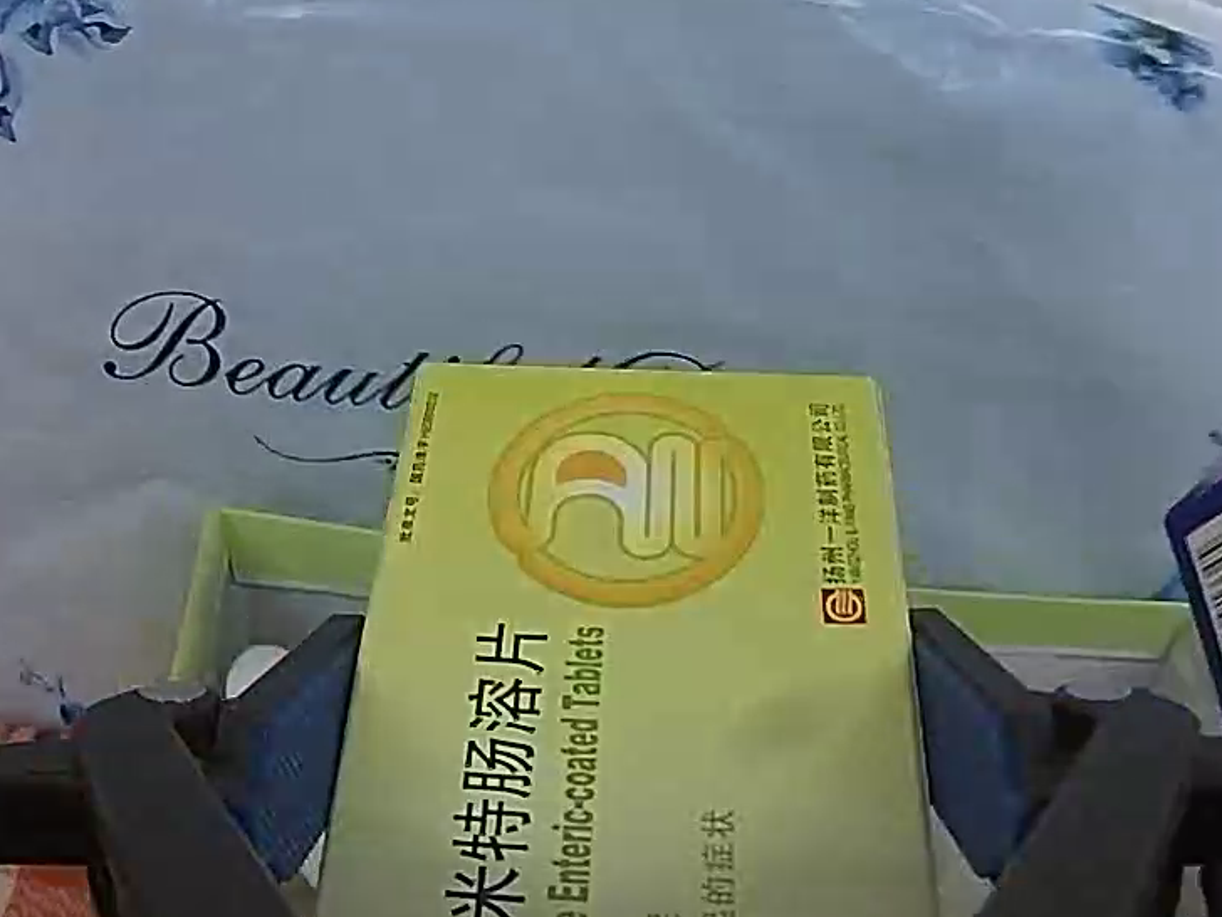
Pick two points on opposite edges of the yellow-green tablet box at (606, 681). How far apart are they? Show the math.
Actual size ≈ 6.3 cm
Edge pixels: (356, 681), (912, 681)
Size in the image = 912 - 356 = 556 px
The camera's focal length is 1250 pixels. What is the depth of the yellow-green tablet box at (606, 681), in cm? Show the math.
Depth = focal length · actual size / size in the image = 1250 · 6.3 / 556 = 14.2 cm
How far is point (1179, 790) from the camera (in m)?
0.083
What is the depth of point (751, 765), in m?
0.128
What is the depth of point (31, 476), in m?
0.289
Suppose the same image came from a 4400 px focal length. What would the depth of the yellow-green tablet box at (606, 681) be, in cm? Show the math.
Depth = focal length · actual size / size in the image = 4400 · 6.3 / 556 = 49.9 cm
